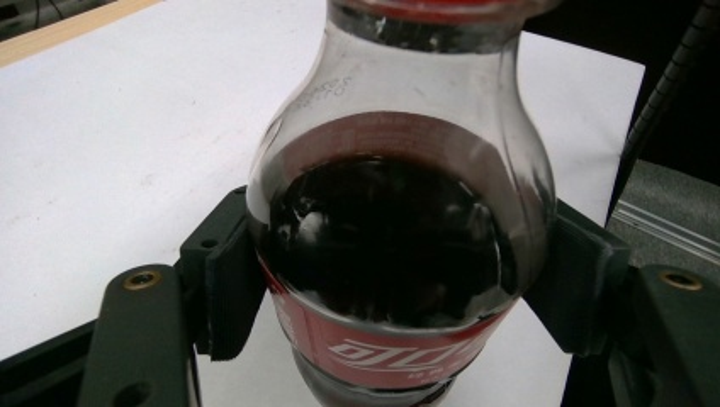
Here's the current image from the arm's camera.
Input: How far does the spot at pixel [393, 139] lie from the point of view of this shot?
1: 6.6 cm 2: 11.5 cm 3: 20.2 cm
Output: 1
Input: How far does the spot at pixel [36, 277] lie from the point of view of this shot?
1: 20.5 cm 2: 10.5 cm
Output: 1
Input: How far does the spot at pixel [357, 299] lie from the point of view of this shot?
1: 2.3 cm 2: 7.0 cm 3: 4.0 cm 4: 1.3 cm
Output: 2
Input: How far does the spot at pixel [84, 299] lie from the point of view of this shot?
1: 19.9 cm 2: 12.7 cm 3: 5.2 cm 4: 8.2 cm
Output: 1
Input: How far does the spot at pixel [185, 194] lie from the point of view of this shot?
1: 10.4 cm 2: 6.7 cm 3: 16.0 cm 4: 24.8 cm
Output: 4
